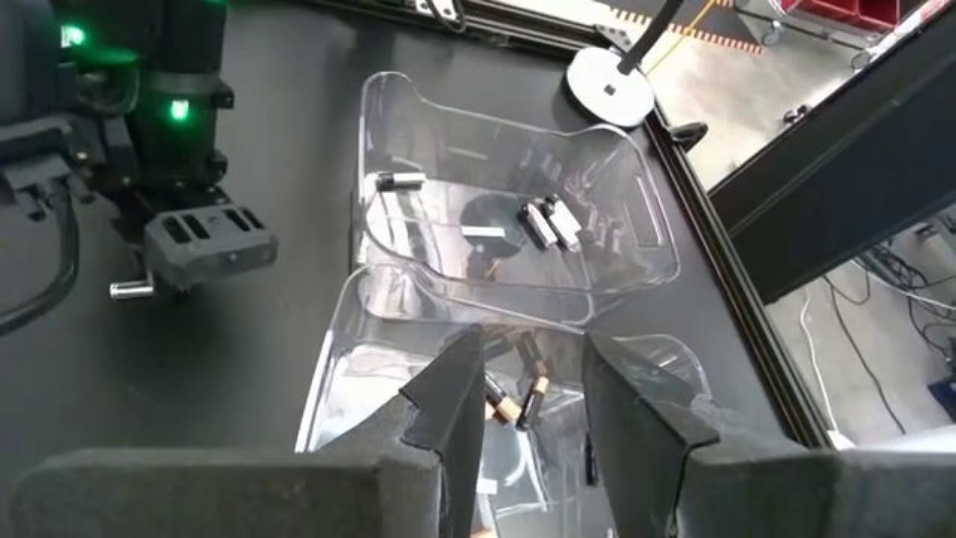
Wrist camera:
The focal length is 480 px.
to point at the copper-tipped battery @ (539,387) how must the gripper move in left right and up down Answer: Right by 31 mm, down by 163 mm
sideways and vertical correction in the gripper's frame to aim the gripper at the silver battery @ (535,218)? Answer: Right by 38 mm, down by 62 mm
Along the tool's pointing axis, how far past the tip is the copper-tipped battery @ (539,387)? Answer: 227 mm
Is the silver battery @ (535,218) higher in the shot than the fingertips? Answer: Yes
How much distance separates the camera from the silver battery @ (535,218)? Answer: 476 mm
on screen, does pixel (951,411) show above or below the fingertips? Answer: Below
